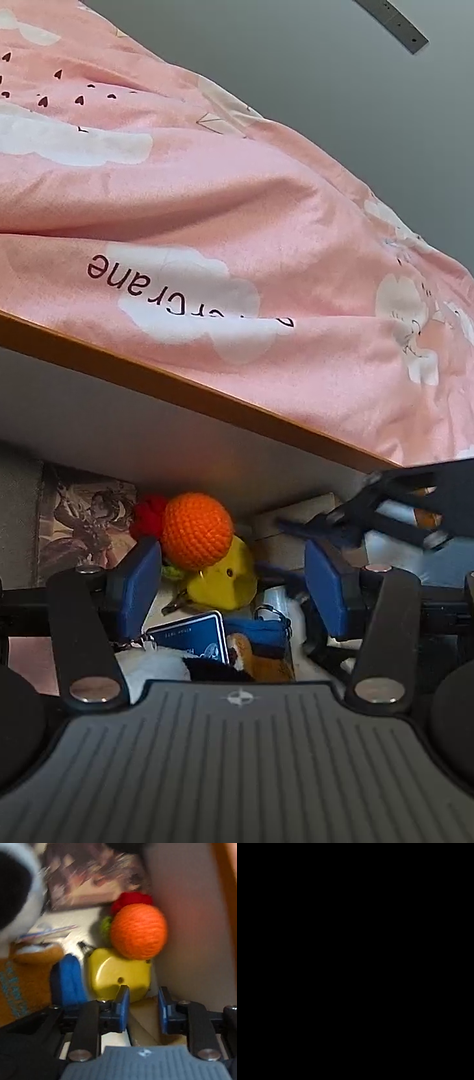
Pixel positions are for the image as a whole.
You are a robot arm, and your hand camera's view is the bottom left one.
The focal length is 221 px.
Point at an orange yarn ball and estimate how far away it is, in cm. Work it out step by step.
Location: (138, 931)
Edge pixels: (110, 931), (167, 931)
Apparent size = 167 - 110 = 57 px
Actual size ≈ 5.0 cm
Distance from the camera = focal length × actual size / apparent size = 221 × 5.0 / 57 = 19.4 cm
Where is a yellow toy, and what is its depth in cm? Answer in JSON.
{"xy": [117, 974], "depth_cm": 19.9}
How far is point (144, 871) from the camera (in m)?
0.22
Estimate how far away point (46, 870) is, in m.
0.17
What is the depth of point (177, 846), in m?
0.17
